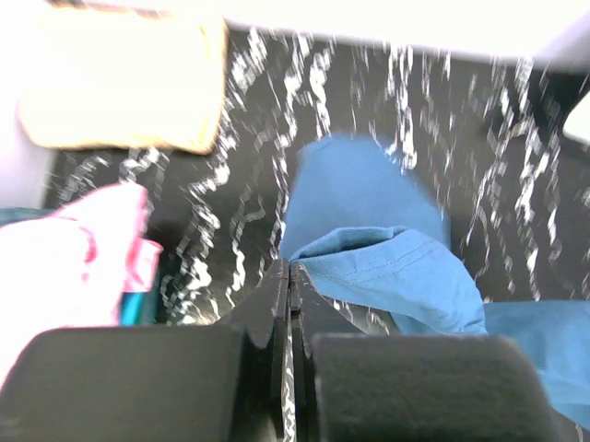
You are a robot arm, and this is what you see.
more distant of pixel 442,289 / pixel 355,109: pixel 355,109
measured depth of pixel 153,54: 53 centimeters
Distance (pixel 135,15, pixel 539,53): 66 centimeters
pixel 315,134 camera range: 55 centimeters
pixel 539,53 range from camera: 59 centimeters
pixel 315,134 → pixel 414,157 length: 16 centimeters
